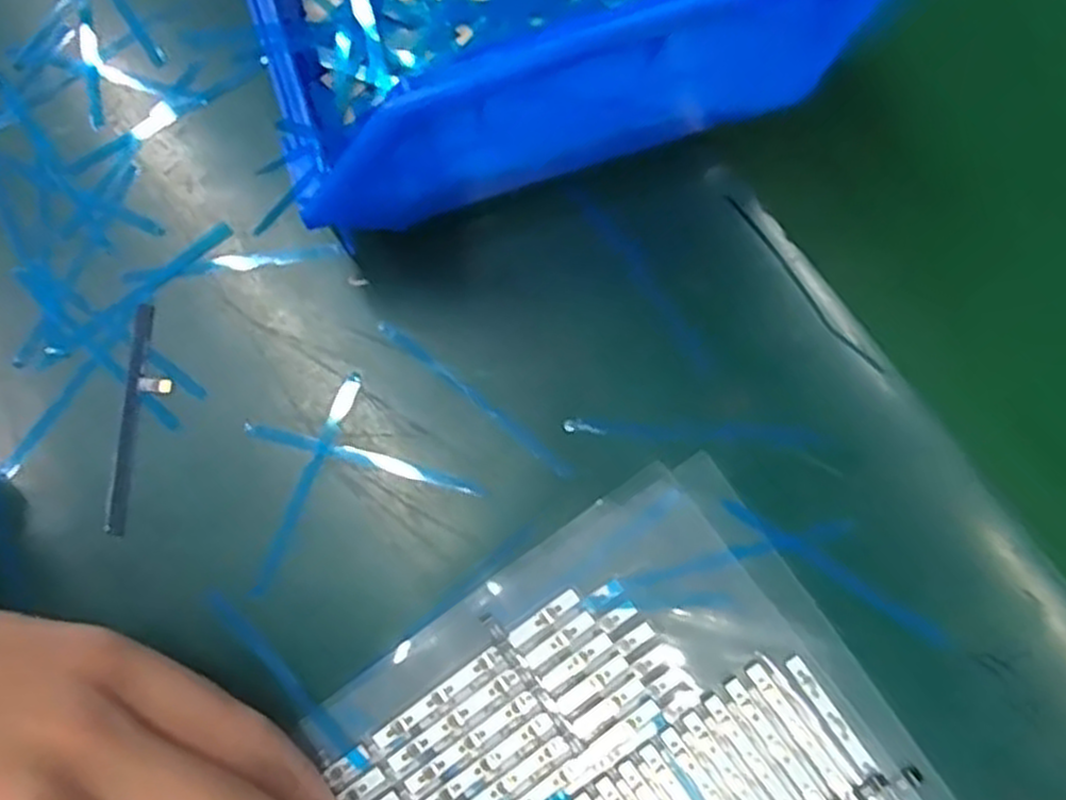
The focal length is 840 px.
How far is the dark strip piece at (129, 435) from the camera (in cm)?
21.6
